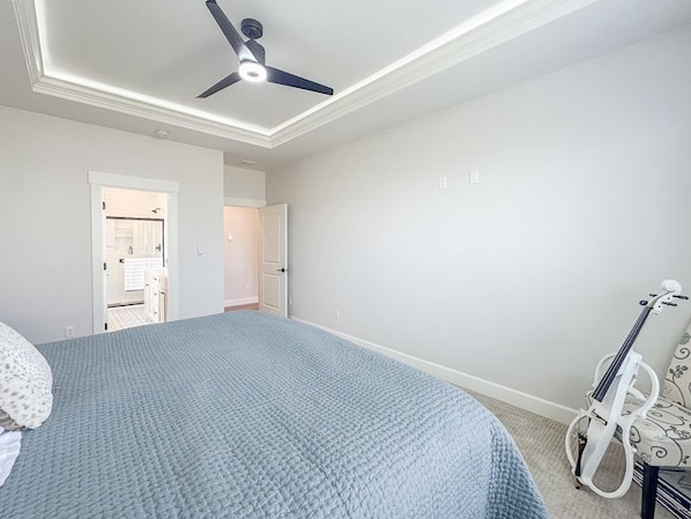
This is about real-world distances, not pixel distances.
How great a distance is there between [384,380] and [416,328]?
2.06 m

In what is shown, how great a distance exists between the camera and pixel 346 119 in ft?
10.4

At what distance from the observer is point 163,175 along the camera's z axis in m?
3.76

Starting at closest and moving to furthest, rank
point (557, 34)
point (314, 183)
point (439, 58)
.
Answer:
point (557, 34)
point (439, 58)
point (314, 183)

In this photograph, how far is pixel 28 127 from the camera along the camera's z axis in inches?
116

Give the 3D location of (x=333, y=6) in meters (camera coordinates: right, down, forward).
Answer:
(-0.08, -1.54, 1.91)

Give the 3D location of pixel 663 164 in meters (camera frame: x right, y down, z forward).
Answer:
(1.91, -0.57, 1.92)

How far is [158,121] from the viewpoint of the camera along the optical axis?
3.21 metres

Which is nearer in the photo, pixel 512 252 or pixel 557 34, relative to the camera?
pixel 557 34

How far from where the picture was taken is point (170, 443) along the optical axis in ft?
2.96

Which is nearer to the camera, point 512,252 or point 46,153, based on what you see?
point 512,252

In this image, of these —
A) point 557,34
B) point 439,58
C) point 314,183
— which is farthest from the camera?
point 314,183

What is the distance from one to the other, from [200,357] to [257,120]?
2982mm

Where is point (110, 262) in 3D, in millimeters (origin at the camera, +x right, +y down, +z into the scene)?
(-4465, 67, 5839)

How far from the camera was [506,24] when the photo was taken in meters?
1.93

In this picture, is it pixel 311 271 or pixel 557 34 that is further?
pixel 311 271

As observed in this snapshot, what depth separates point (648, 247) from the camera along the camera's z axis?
77.8 inches

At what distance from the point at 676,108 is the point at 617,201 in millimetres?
575

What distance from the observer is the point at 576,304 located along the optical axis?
7.37ft

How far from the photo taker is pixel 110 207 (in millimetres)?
5749

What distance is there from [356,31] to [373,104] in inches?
29.3

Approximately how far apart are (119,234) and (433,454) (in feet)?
22.4

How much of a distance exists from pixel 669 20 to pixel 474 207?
4.87 ft
